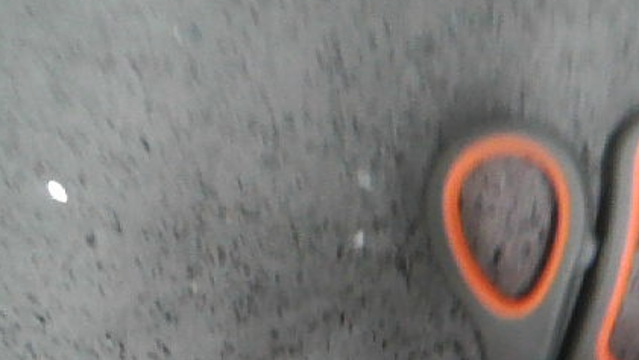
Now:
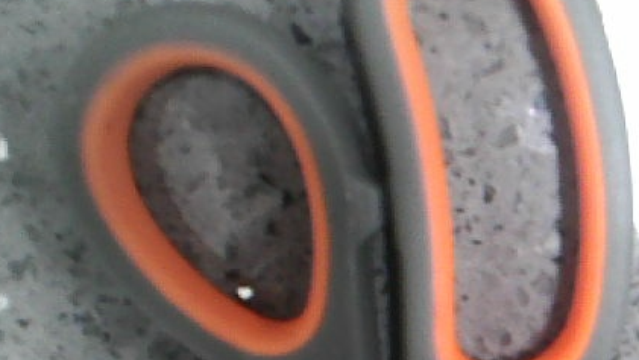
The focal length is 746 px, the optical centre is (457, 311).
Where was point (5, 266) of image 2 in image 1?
[371, 219]
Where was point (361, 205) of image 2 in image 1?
[583, 250]
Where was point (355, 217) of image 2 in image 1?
[577, 255]
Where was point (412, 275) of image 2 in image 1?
[600, 295]
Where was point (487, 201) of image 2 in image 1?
out of view
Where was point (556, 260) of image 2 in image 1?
out of view
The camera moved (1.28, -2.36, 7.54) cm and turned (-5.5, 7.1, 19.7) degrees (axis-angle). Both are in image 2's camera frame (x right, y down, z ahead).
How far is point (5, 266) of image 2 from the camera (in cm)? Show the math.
Same point in image 1: (371, 219)
Lens distortion: small
Without the rotation = (371, 219) rotated by (5.5, -7.1, -19.7) degrees = (235, 196)
Parallax in x = 235 - 5 = 230 px
Pixels from centre = 235 - 457 = -222 px
Depth = (focal length * move right - pixels from centre * move ahead) / parallax = (746 * 1.28 - (-222) * 7.54) / 230 = (954.88 - (-1673.88)) / 230 = 2628.76 / 230 = 11.4 cm
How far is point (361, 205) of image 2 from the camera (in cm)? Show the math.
Same point in image 1: (583, 250)
Lens distortion: small
Without the rotation = (583, 250) rotated by (5.5, -7.1, -19.7) degrees = (452, 156)
Parallax in x = 452 - 361 = 91 px
Pixels from centre = 452 - 457 = -5 px
Depth = (focal length * move right - pixels from centre * move ahead) / parallax = (746 * 1.28 - (-5) * 7.54) / 91 = (954.88 - (-37.7)) / 91 = 992.58 / 91 = 10.9 cm
